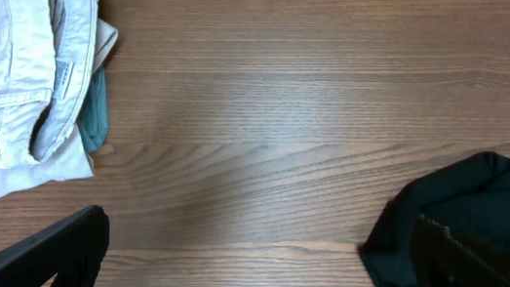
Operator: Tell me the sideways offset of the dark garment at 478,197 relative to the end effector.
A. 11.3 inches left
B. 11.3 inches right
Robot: B. 11.3 inches right
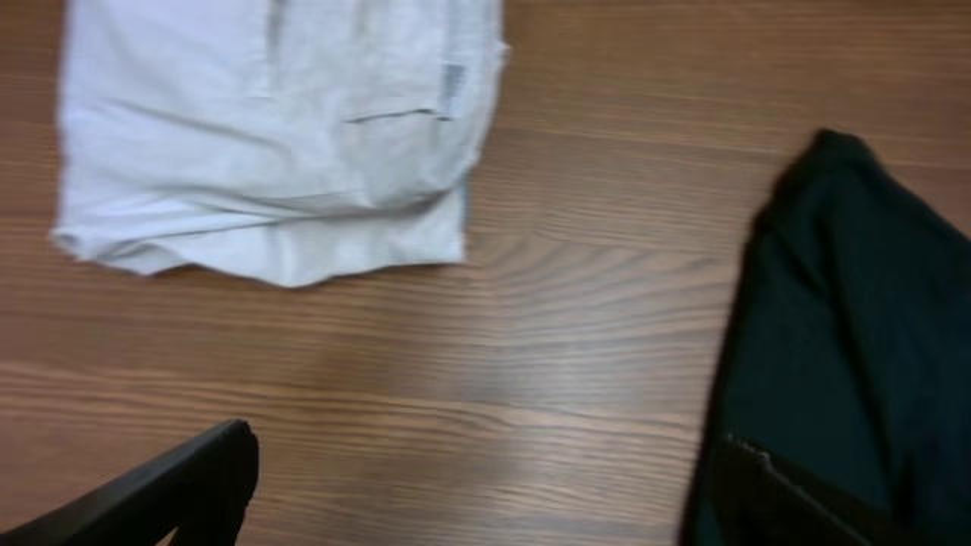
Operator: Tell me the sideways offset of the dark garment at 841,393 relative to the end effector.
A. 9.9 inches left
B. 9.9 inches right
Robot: B. 9.9 inches right
